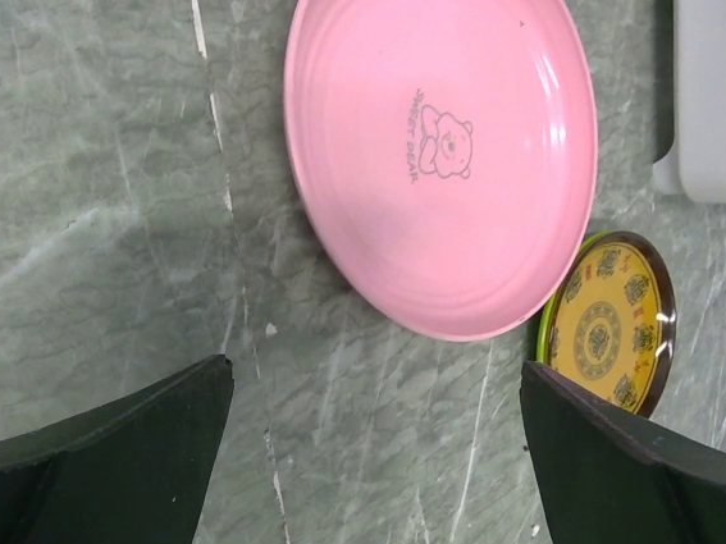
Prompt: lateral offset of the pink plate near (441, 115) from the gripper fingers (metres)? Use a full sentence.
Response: The lateral offset of the pink plate near (441, 115) from the gripper fingertips is 0.027 metres to the right.

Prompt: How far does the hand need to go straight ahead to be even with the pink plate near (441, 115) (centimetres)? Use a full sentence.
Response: The gripper's remaining advance to be level with the pink plate near (441, 115) is 15.7 centimetres.

